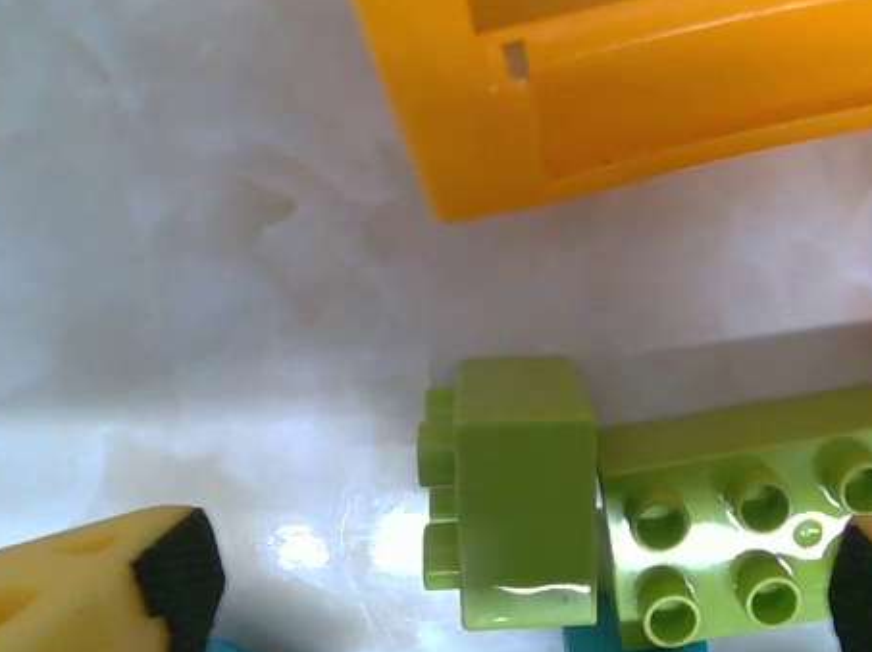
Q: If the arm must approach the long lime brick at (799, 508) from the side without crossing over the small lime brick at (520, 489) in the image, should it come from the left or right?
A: Right
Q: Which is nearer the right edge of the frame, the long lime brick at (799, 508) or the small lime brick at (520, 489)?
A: The long lime brick
